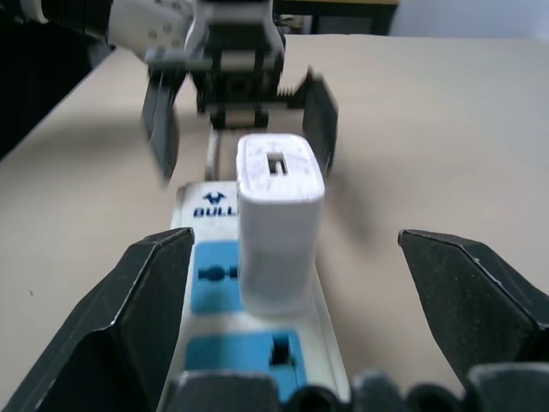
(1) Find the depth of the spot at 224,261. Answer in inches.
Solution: 5 inches from the camera.
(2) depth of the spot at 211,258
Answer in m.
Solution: Estimated at 0.13 meters.
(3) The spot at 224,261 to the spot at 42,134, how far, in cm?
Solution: Around 24 centimeters, point to point.
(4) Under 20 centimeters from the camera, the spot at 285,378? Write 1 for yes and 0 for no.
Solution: 1
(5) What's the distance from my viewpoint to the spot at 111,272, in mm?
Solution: That's 67 millimeters.
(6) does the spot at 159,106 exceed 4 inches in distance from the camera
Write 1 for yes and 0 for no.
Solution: 1
